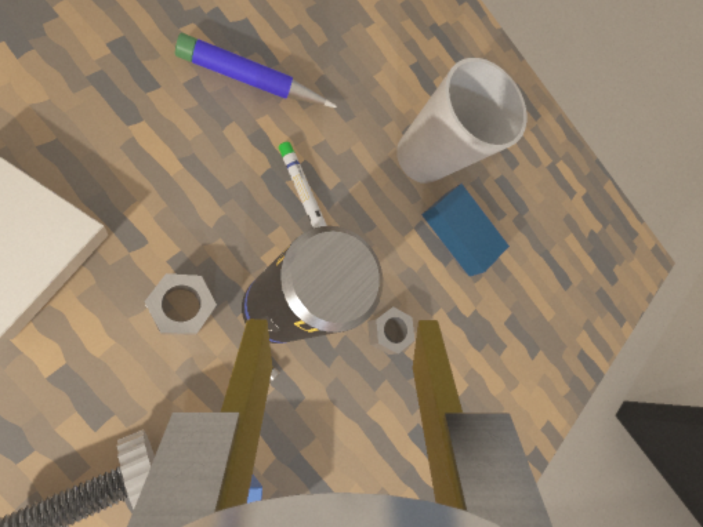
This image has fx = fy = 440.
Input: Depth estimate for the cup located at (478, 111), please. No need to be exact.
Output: roughly 375 mm
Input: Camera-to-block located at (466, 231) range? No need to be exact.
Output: roughly 389 mm
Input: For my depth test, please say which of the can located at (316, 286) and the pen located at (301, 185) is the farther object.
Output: the pen
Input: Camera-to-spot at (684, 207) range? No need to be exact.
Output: roughly 1746 mm
